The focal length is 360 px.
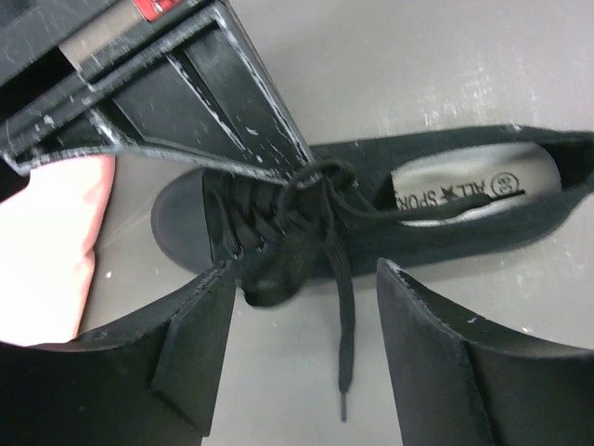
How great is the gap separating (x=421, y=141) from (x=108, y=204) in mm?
264

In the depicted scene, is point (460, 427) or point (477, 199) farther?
point (477, 199)

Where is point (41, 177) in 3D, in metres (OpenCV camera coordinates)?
(-0.222, -0.040, 0.305)

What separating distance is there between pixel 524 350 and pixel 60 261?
331 millimetres

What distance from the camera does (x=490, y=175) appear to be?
7.55 inches

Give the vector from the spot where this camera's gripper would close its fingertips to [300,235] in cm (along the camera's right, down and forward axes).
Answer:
(-0.2, -1.3, 3.8)

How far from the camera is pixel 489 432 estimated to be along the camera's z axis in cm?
6.2

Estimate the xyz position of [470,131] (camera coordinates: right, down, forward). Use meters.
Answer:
(0.080, -0.044, 0.172)

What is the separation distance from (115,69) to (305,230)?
0.106 metres

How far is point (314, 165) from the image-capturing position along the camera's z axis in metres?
0.160

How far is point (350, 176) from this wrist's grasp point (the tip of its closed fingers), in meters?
0.049

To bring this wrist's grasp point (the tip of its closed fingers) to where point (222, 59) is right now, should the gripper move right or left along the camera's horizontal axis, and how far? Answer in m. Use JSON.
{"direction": "left", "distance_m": 0.030}

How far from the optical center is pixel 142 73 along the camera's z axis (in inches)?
5.18

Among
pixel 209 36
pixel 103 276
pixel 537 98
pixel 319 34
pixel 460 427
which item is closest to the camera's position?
pixel 460 427

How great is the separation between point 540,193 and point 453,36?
11.1cm

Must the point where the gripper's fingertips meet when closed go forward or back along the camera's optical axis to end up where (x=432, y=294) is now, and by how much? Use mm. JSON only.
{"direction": "back", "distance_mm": 44}

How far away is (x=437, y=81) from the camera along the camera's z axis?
0.734 ft

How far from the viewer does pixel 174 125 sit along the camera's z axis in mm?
145

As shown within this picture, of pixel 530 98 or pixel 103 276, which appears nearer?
pixel 530 98

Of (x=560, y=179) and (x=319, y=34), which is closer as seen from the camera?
(x=560, y=179)

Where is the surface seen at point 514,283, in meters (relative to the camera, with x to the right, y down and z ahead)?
(0.120, 0.034, 0.203)

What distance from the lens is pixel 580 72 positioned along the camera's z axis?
19.8 centimetres

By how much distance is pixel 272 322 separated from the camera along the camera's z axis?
0.252 metres

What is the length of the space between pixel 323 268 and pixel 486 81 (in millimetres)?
148

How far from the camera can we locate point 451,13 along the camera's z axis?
22.3cm

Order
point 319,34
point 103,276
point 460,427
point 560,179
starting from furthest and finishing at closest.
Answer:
point 103,276, point 319,34, point 560,179, point 460,427

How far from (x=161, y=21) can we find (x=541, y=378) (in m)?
0.129
